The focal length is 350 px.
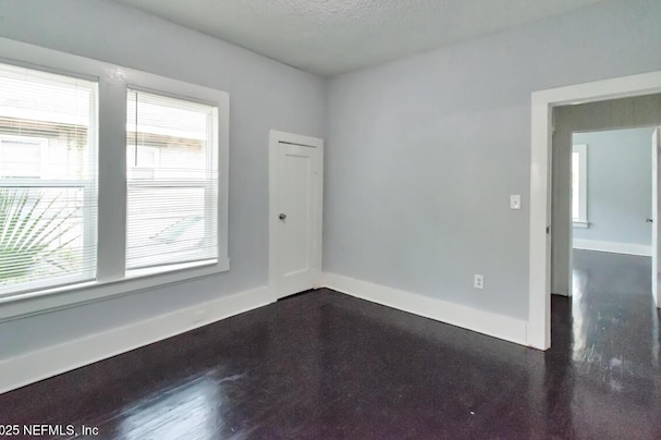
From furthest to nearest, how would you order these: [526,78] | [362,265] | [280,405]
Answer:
[362,265]
[526,78]
[280,405]

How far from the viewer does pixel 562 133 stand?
14.5 ft

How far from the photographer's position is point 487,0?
256 cm

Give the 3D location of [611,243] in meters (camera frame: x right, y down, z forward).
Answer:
(5.79, 0.48, 7.27)

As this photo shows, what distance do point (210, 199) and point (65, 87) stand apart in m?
1.36

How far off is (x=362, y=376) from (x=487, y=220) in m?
1.81

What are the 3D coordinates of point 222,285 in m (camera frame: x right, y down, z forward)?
(-1.07, 0.66, 3.46)

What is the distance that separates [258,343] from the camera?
9.60 feet

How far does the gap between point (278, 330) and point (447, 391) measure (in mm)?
1560

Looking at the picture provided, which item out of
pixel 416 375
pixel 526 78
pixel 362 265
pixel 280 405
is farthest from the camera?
pixel 362 265

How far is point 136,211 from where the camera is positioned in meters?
2.82

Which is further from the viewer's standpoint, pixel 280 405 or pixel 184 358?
pixel 184 358

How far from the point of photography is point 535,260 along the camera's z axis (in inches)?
115

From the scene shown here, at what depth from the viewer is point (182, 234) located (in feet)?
10.3

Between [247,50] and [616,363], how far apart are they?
4.19 m

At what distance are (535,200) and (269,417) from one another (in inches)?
102

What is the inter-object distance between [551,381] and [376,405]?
126 cm

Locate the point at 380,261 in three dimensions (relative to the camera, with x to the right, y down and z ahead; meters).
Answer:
(0.58, 0.49, 4.06)

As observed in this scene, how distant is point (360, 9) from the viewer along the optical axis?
269 centimetres

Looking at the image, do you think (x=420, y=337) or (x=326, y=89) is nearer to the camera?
(x=420, y=337)

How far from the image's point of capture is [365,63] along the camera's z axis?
154 inches

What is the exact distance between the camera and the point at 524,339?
2.98 metres

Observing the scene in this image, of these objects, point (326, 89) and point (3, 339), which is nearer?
point (3, 339)
